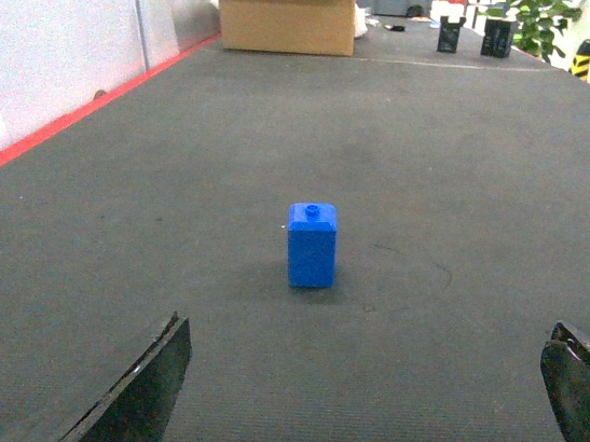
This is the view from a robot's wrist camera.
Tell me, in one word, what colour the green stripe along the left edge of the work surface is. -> Red
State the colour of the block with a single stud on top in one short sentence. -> The block is bright blue.
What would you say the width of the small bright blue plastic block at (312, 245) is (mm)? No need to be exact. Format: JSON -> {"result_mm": 45}
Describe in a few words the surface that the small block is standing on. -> A flat, dark grey surface
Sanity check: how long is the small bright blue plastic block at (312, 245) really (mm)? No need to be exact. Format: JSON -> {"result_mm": 83}
